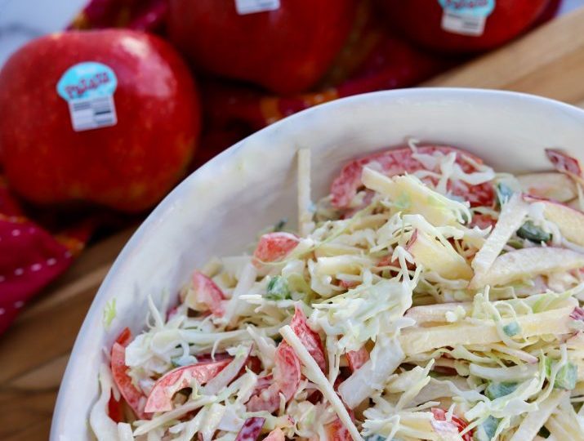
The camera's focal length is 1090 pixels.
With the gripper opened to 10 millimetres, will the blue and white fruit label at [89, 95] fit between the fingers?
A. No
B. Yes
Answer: A
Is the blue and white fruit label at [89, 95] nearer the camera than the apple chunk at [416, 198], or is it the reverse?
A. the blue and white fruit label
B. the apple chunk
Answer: B
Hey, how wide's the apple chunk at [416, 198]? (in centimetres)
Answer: 1.1 centimetres
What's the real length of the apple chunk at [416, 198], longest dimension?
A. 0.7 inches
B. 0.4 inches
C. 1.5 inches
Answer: C
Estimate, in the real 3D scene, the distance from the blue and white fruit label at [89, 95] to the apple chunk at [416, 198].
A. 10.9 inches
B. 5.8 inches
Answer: B
